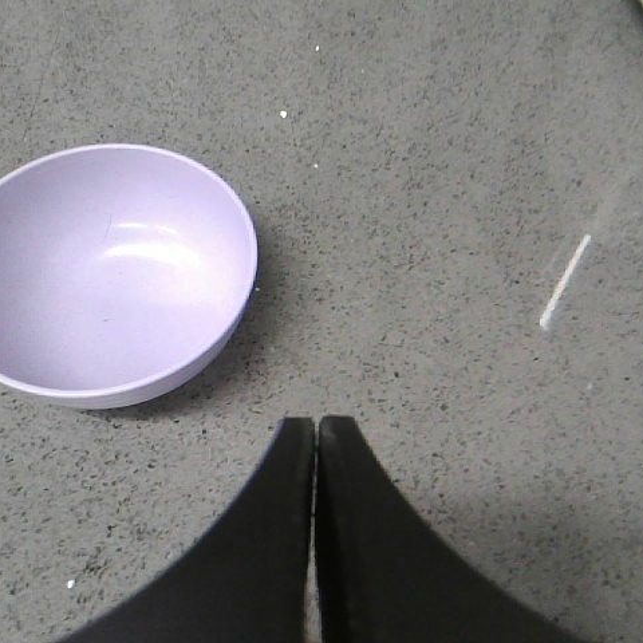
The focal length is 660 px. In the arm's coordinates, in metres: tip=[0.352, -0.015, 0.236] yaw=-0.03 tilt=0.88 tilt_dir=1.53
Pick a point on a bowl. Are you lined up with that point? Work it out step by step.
Bowl: at (97, 273)
Going straight down, the gripper lands at: (299, 586)
Gap right in the image ~ -0.106 m
Gap up in the image ~ 0.145 m
Image right, in the arm's axes = (cos(yaw), sin(yaw)) = (cos(-0.03), sin(-0.03)) = (1.000, -0.030)
Image up, in the arm's axes = (-sin(yaw), cos(yaw)) = (0.030, 1.000)
Move = gap right * image right + gap up * image up = -0.106 * (1.000, -0.030) + 0.145 * (0.030, 1.000) = (-0.102, 0.148) m
Target = tip + move = (0.352, -0.015) + (-0.102, 0.148) = (0.250, 0.133) m
Distance to move = sqrt((-0.102)**2 + 0.148**2) = 0.180 m
Lined up (within 0.02 m)? 0.180 >= 0.02, so no
